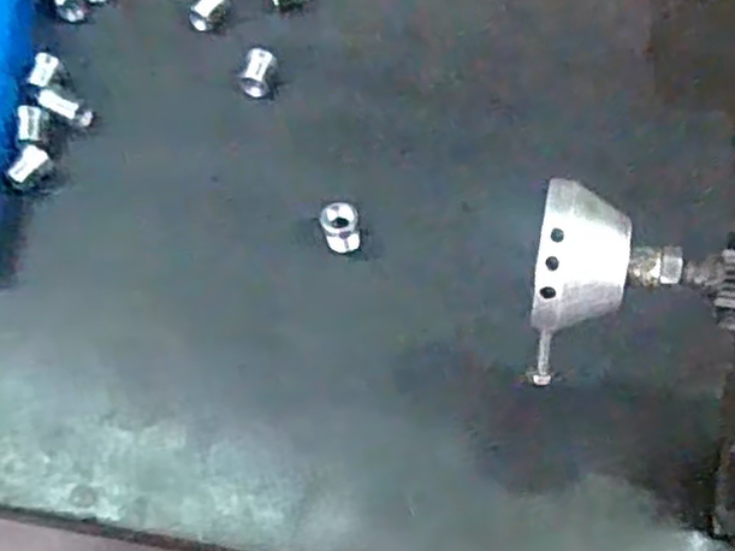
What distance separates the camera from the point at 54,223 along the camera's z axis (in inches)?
21.38

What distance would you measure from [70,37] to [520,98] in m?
0.293

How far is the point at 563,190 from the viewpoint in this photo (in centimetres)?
28.8

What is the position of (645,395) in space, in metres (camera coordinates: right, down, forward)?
(0.147, 0.063, 0.425)

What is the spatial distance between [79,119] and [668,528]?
1.402 feet

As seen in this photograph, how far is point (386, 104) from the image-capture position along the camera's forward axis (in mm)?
586

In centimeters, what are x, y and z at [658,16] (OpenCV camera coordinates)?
(20.9, -18.3, 60.2)

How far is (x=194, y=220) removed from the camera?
0.542 metres

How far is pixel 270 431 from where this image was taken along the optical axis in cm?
45.6

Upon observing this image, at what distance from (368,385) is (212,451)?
8.6 centimetres

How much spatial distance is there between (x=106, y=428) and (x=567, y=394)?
0.786 feet

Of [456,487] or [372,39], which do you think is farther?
[372,39]

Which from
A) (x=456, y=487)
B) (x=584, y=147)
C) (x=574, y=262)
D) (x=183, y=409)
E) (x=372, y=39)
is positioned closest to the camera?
(x=574, y=262)

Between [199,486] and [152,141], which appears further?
[152,141]

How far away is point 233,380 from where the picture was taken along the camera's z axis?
0.478 m

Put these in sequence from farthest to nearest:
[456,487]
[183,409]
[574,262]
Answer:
[183,409], [456,487], [574,262]

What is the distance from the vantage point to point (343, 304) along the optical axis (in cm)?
49.4

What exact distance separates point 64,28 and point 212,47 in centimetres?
9.4

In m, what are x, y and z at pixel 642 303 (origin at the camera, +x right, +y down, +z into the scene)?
(0.150, 0.015, 0.441)

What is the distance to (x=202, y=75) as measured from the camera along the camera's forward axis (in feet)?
1.974

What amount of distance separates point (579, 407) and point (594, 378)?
0.059ft

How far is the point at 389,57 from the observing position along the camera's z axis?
61.0 cm

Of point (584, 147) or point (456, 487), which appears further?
point (584, 147)
